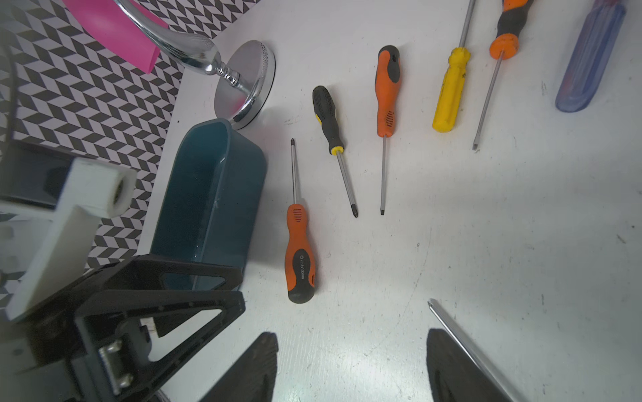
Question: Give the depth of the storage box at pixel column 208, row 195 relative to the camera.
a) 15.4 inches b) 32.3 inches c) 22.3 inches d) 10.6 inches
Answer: a) 15.4 inches

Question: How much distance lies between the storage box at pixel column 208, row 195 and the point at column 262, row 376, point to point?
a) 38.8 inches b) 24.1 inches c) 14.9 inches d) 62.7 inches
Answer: c) 14.9 inches

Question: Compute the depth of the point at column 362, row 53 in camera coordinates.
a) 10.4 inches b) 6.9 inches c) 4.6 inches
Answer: a) 10.4 inches

